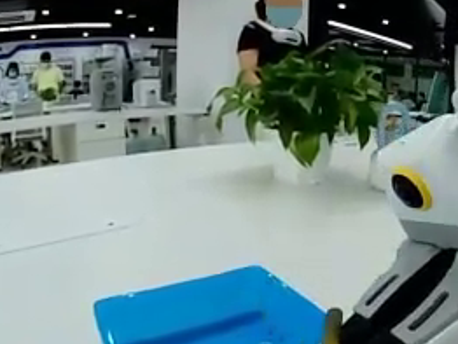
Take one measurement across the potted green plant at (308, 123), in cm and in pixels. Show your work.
Physical size ~ 24.3 cm
Edge pixels: (277, 63), (328, 161)
Size in pixels = sqrt((328 - 277)**2 + (161 - 63)**2) = 110 px
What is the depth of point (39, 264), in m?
0.442
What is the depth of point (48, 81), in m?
4.283
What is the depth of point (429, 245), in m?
0.200
